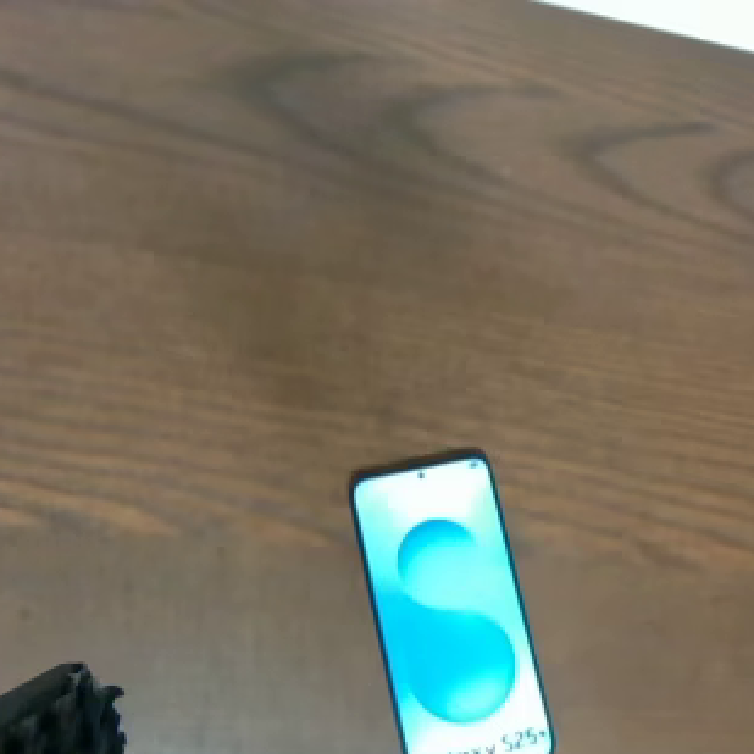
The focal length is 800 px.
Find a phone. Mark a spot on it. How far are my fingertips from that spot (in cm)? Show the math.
Where the fingertips would meet: pixel (464, 720), depth ~ 9.5 cm
Phone: pixel (474, 721), depth ~ 38.8 cm
Ahead = object depth - fingertip depth = 38.8 - 9.5 = 29.3 cm
Right of the fingertips ~ 0.2 cm
Down from the fingertips ~ 10.4 cm
Distance = sqrt(ahead**2 + right**2 + down**2) = sqrt(29.3**2 + 0.2**2 + 10.4**2) = 31.1 cm
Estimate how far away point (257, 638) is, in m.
0.380
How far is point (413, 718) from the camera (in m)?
0.383
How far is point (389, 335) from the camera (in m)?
0.429
